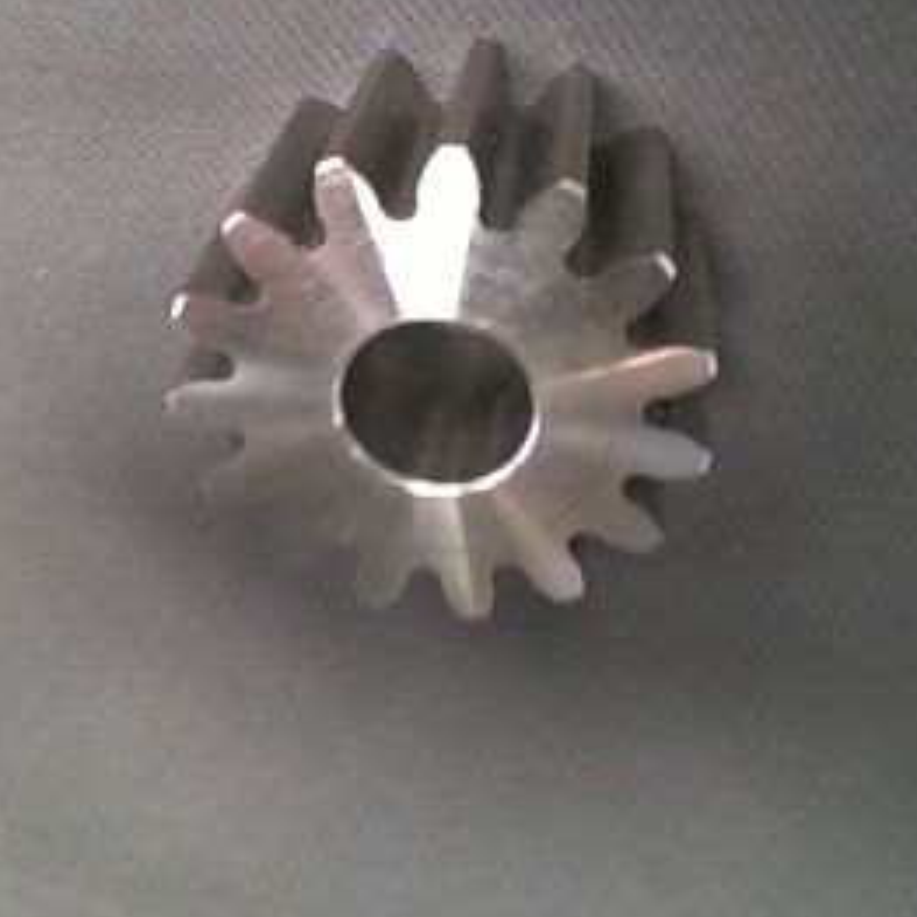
The scene depth at the steel planetary gear at pixel <439, 313> is four inches.
